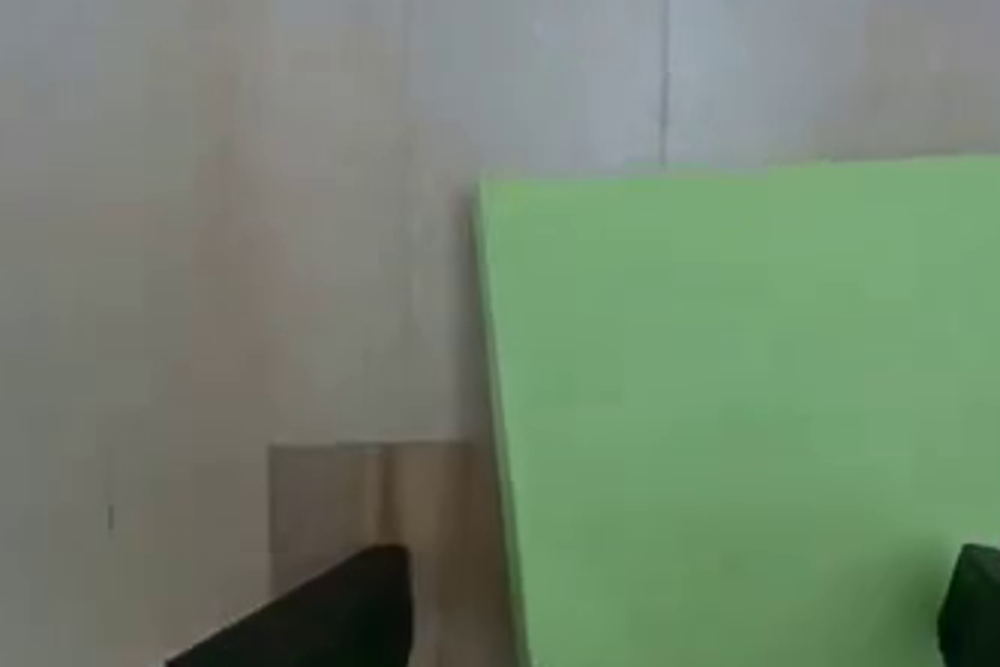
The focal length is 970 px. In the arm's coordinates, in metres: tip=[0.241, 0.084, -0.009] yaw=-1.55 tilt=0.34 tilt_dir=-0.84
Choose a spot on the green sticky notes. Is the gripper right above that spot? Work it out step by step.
Green sticky notes: pixel (803, 515)
Spot straight below the gripper: (684, 586)
Gap right in the picture ≈ 0.012 m
Gap up in the picture ≈ 0.009 m
Picture right, in the arm's axes = (cos(yaw), sin(yaw)) = (cos(-1.55), sin(-1.55)) = (0.021, -1.000)
Picture up, in the arm's axes = (-sin(yaw), cos(yaw)) = (1.000, 0.021)
Move = gap right × picture right + gap up × picture up = 0.012 × (0.021, -1.000) + 0.009 × (1.000, 0.021) = (0.009, -0.012) m
New position = tip + move = (0.241, 0.084) + (0.009, -0.012) = (0.250, 0.072) m
Length of the move = √(0.009² + (-0.012)²) = 0.015 m
Lined up (within 0.02 m)? 0.015 < 0.02, so yes
